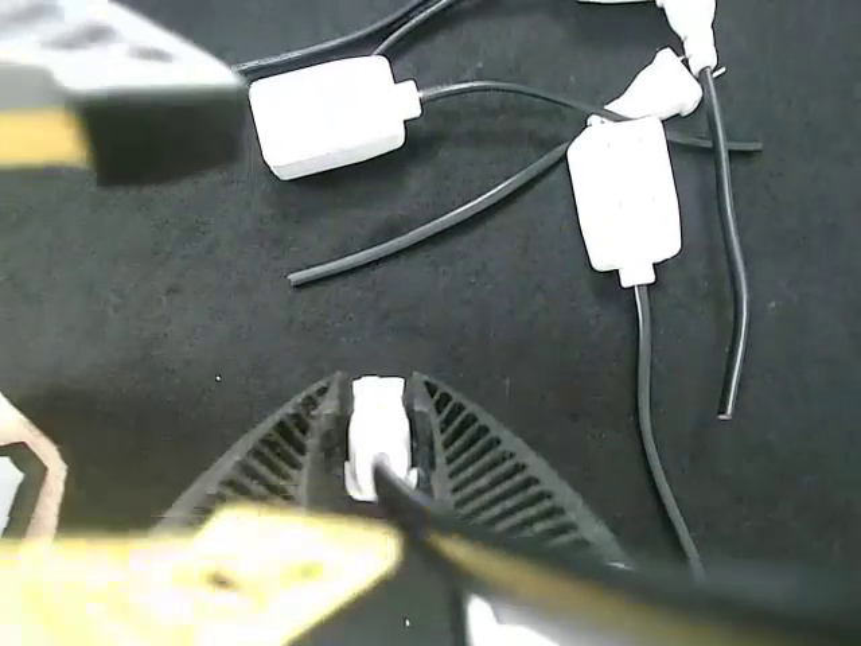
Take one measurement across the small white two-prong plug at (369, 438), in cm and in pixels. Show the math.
True span ≈ 1.2 cm
Edge pixels: (347, 438), (410, 438)
Span in pixels = 410 - 347 = 63 px
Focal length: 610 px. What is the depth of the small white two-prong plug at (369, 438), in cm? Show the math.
Distance = focal length × true span / span in pixels = 610 × 1.2 / 63 = 11.6 cm
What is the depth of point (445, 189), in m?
0.229
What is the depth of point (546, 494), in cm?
9.5
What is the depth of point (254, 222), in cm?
22.5
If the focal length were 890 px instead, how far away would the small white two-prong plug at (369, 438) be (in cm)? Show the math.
Distance = focal length × true span / span in pixels = 890 × 1.2 / 63 = 17.0 cm
